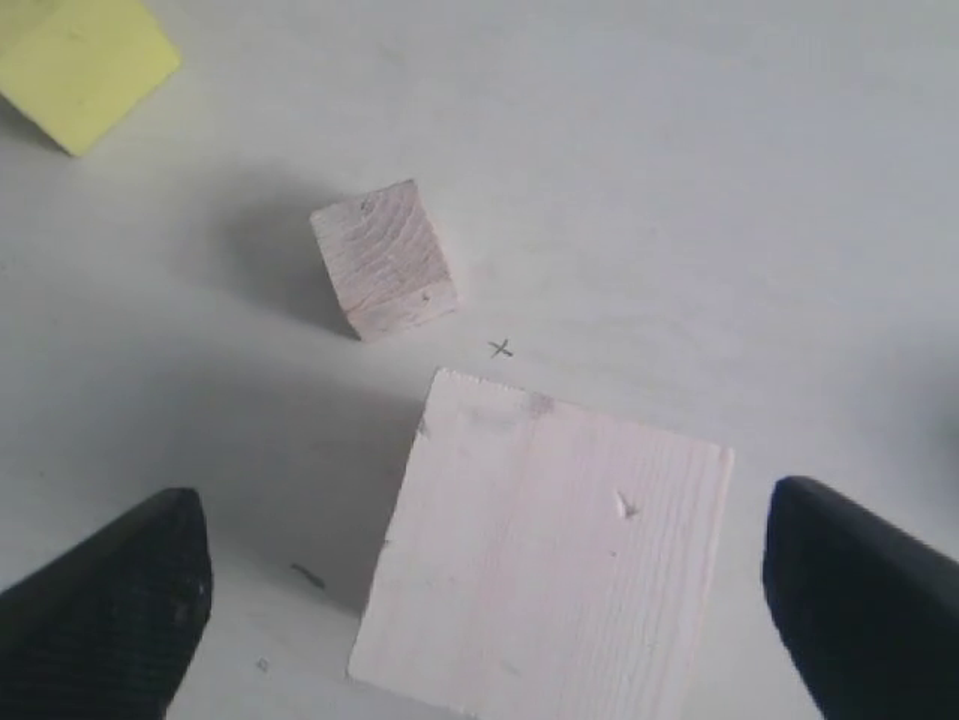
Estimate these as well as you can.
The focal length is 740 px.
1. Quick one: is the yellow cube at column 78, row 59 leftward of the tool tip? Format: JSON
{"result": true}
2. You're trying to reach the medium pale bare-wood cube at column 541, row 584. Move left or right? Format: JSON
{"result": "right"}
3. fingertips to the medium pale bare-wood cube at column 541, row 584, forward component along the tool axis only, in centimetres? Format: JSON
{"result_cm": 4.8}
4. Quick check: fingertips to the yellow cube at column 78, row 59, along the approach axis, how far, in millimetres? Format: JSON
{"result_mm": 189}
